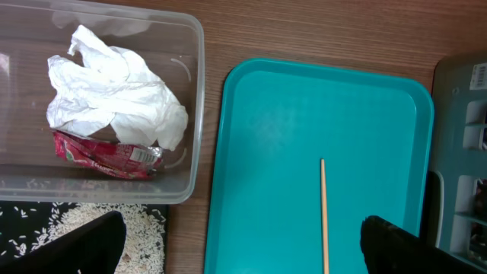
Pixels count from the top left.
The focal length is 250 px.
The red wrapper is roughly 4 cm across.
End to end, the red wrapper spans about 12 cm.
